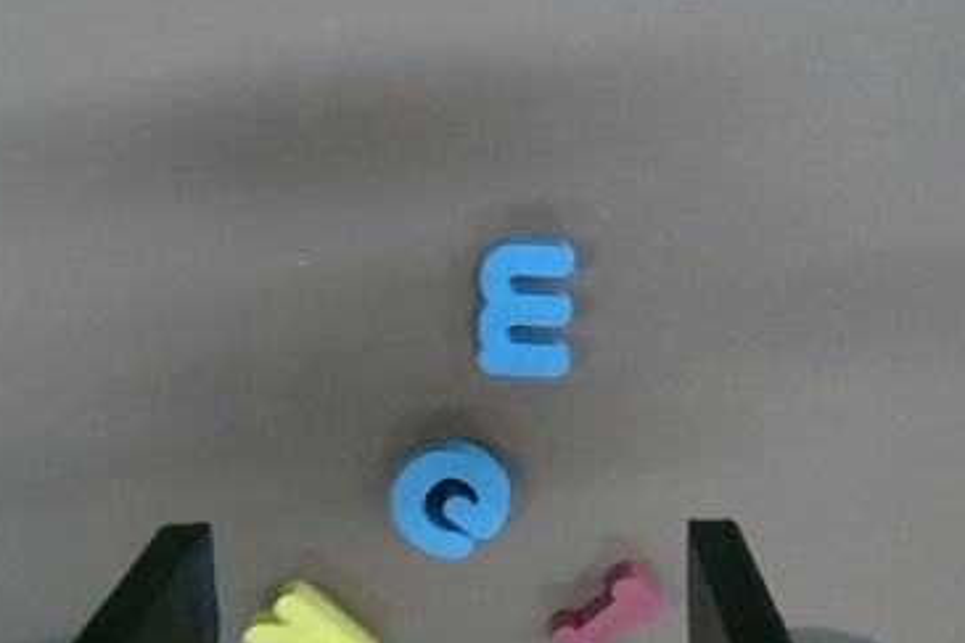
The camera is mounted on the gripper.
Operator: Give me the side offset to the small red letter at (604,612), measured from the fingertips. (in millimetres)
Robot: Best guess: 37 mm right.
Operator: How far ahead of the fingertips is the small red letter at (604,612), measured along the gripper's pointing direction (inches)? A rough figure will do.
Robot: 5 in along the approach axis.
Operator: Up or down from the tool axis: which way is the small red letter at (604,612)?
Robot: The gripper should go down.
